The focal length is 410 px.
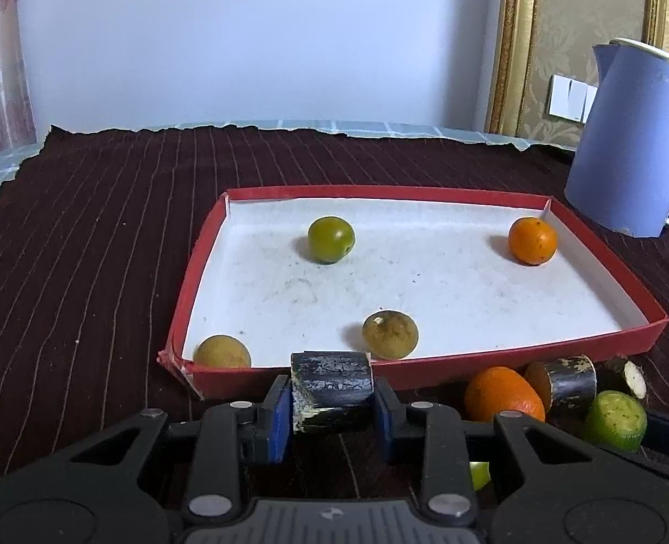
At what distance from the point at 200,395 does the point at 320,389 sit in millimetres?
83

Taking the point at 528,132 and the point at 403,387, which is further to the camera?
the point at 528,132

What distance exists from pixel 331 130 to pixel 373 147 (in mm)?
121

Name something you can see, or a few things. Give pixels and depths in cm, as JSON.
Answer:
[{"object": "red tray", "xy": [443, 364], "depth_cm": 19.2}, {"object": "dark striped cloth", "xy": [62, 252], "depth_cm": 30.5}, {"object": "green fruit", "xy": [331, 239], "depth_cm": 29.3}]

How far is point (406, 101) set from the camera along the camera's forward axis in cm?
86.6

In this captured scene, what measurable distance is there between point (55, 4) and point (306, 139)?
87.7 cm

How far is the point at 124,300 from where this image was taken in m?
0.258

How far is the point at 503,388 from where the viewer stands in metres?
0.171

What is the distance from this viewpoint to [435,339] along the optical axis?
0.802 ft

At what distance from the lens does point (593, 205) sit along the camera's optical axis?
1.372 ft

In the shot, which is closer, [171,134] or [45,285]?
[45,285]

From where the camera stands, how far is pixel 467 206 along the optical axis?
1.183 ft

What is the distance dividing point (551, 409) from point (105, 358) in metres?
0.253

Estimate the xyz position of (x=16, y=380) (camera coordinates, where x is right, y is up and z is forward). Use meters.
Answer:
(-0.196, -0.064, 0.188)

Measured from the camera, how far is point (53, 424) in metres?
0.169

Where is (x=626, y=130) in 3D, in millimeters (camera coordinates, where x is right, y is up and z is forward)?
(331, 164, 357)

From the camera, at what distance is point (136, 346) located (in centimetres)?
22.6

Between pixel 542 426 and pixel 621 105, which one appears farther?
pixel 621 105
